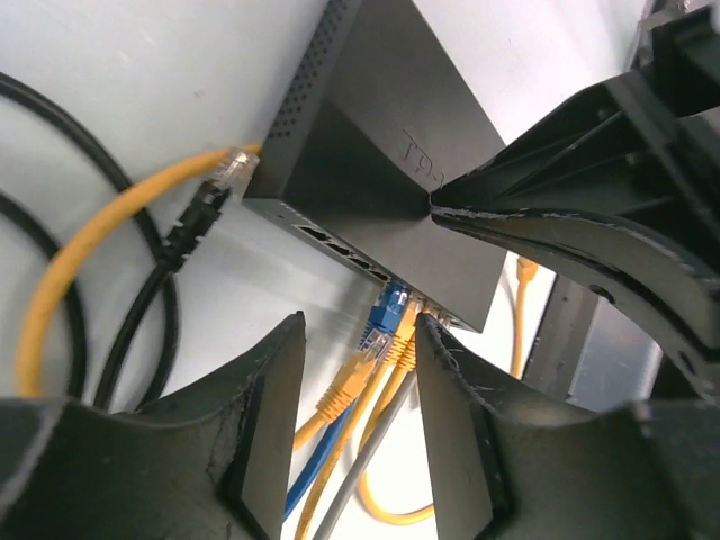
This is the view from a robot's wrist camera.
What's the camera depth reading for the spot at pixel x=558, y=378? A rough figure will do.

approx. 0.43 meters

Point to the blue plug, then give the depth in m.

x=394, y=307, 0.20 meters

What distance is the black plug from the camera at? A rough figure will do.

approx. 0.14 meters

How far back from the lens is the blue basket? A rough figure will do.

I don't see the blue basket anywhere in the frame.

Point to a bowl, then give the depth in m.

This photo doesn't show any bowl.

